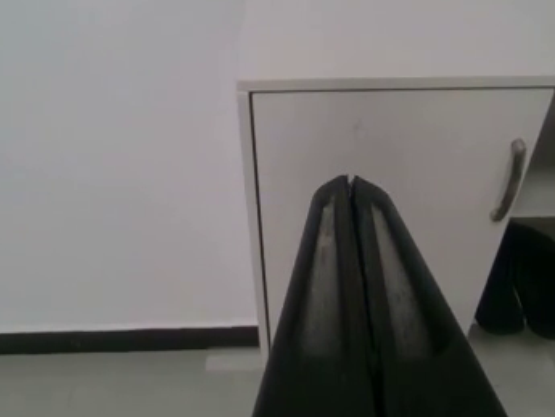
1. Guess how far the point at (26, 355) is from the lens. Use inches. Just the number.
48.1
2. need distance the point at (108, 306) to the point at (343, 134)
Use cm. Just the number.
82.6
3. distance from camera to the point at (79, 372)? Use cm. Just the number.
118.7
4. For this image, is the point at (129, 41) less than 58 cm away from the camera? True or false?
False.
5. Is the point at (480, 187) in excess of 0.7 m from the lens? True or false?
False.
